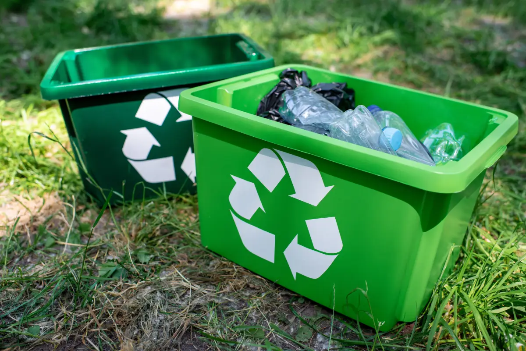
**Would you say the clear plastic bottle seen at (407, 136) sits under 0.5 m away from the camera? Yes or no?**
No

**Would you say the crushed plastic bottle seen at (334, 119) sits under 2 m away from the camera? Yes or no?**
Yes

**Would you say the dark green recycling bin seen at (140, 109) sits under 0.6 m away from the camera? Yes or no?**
No

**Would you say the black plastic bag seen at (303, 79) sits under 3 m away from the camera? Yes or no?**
Yes

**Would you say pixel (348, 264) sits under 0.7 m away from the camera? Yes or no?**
No

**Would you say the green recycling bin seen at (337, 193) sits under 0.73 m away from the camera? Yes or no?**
No

